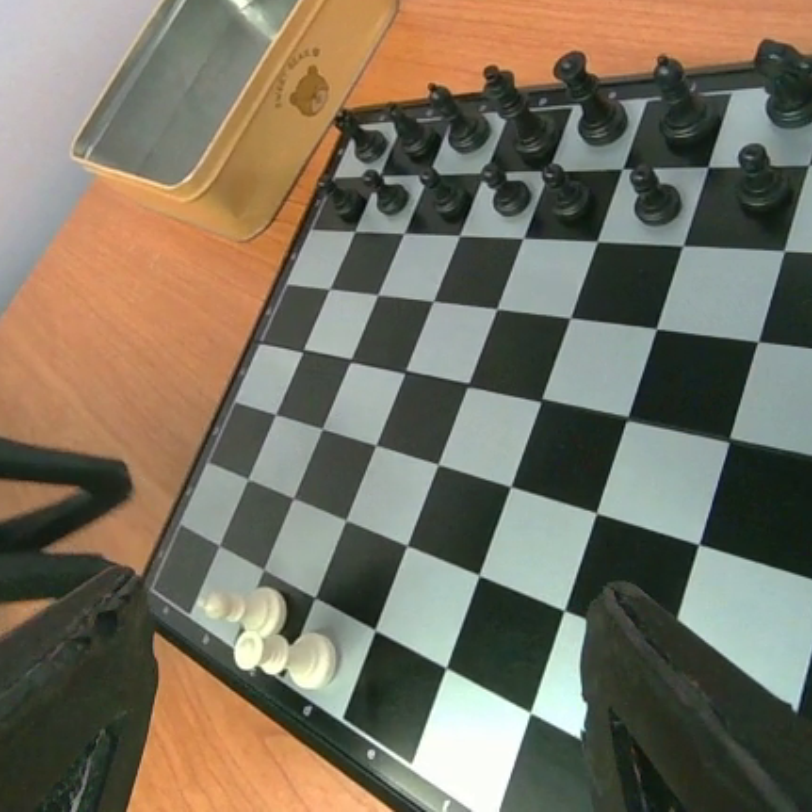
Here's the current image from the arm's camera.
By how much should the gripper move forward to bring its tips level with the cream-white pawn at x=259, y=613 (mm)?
133mm
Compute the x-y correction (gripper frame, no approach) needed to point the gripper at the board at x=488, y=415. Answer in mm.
right by 42mm, down by 71mm
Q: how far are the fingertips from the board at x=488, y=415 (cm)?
18.0cm
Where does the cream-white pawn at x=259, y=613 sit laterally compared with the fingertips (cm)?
left by 4.4cm
